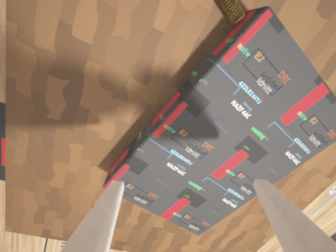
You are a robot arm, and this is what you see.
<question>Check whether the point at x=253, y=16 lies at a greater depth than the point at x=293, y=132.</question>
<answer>no</answer>
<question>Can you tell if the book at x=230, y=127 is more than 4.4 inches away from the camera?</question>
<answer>yes</answer>
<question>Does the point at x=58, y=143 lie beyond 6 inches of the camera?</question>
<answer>yes</answer>
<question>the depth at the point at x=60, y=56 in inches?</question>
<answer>approx. 5.6 inches</answer>
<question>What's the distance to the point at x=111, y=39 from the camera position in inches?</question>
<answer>approx. 5.4 inches</answer>
